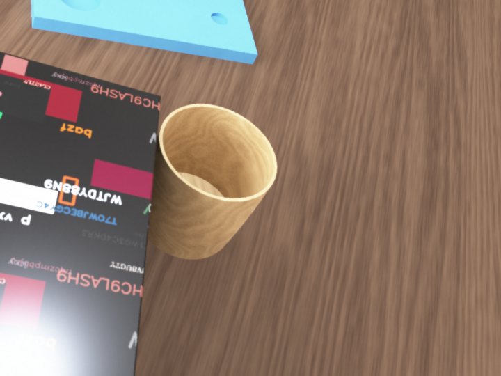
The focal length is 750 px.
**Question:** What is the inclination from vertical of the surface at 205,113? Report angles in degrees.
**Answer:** 0°.

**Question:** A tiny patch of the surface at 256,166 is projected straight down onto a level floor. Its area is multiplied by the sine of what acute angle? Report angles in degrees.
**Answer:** 2°.

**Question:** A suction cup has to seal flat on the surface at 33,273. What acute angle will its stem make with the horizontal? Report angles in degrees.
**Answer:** 90°.

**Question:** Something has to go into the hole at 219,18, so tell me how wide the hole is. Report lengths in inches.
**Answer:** 0.6 inches.

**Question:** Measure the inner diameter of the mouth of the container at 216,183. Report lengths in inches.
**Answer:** 2.7 inches.

